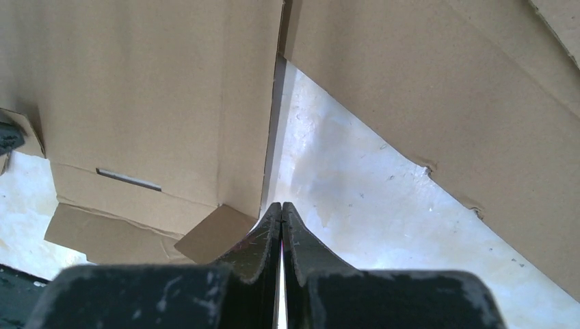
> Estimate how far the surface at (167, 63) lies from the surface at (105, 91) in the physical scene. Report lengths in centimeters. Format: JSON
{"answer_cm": 4.8}
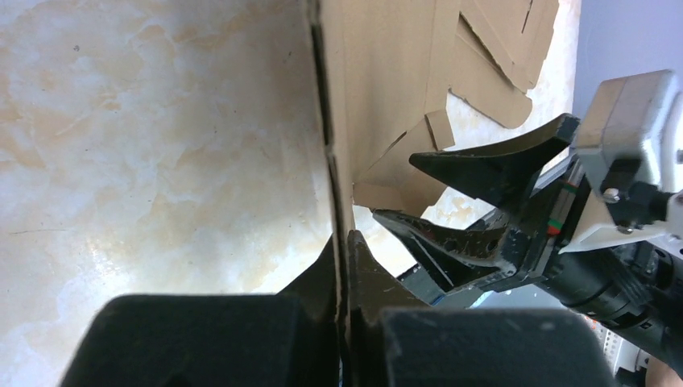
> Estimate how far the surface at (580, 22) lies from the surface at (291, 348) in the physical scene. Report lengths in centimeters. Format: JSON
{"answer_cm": 74.8}
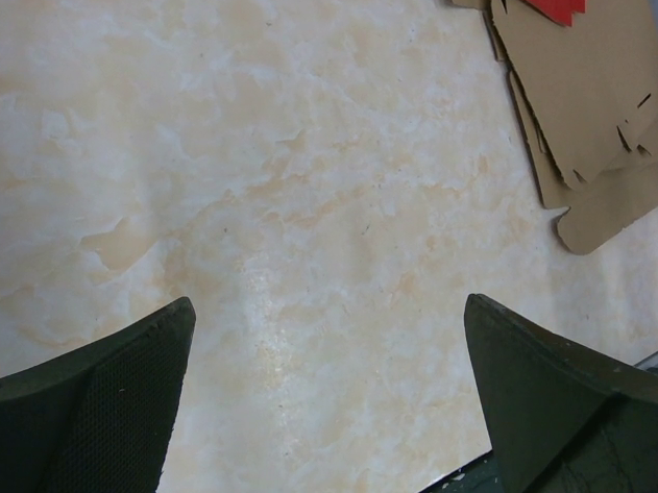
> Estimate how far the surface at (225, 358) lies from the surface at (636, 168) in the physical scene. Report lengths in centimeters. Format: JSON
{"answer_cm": 61.7}
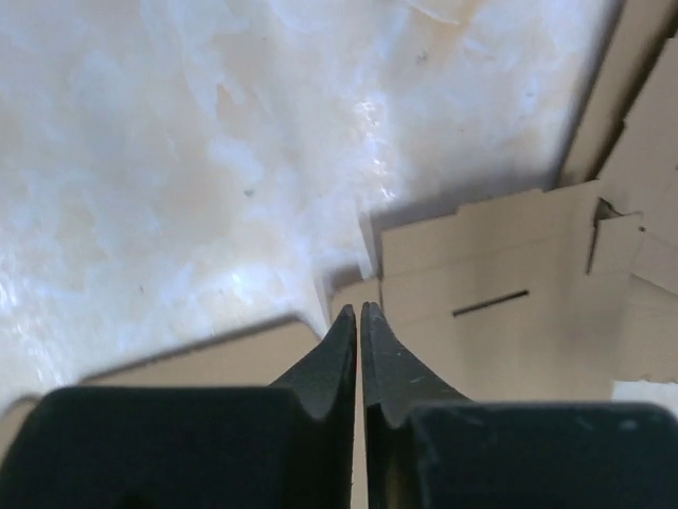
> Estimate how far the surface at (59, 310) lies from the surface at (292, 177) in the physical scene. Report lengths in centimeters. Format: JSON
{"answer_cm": 11.4}
